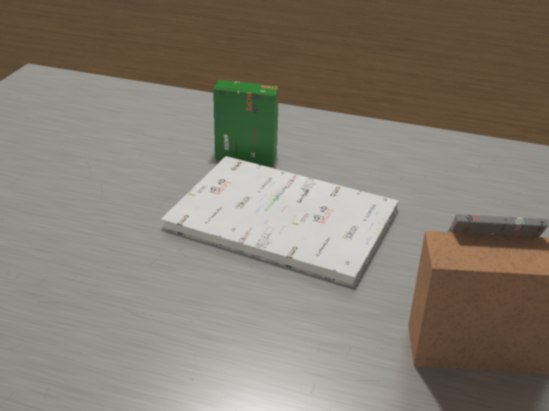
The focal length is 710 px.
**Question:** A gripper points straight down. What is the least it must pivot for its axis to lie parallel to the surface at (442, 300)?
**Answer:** 0°

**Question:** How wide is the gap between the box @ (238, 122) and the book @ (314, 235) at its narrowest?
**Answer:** 0.8cm

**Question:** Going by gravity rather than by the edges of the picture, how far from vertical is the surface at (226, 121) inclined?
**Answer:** 0°

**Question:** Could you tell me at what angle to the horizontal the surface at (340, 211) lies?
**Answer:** 0°

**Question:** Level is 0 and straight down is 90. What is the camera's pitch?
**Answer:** 34°

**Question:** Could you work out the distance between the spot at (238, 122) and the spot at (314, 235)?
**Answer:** 15.5cm

